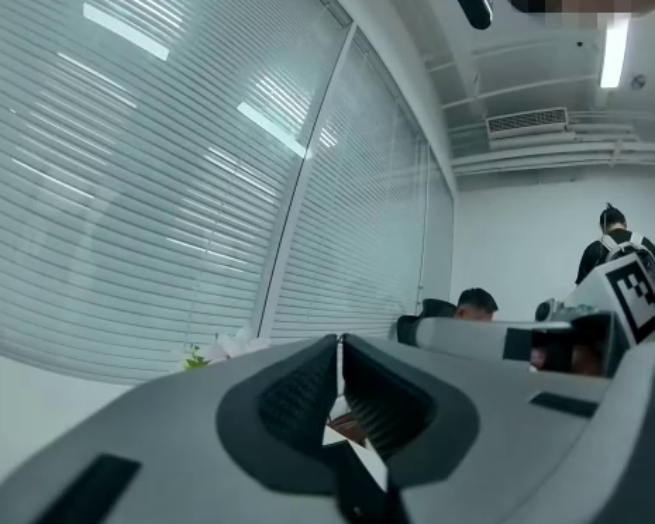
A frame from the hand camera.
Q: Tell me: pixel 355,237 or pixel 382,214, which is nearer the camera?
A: pixel 355,237
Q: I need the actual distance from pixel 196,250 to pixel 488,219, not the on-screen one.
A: 270.4 centimeters
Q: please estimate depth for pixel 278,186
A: 53.6 centimeters
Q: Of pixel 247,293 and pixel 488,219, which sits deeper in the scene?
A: pixel 488,219
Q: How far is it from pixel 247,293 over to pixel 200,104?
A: 44.8 centimeters
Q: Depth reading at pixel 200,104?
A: 34.8 centimeters
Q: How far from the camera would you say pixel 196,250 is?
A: 40.4 centimeters
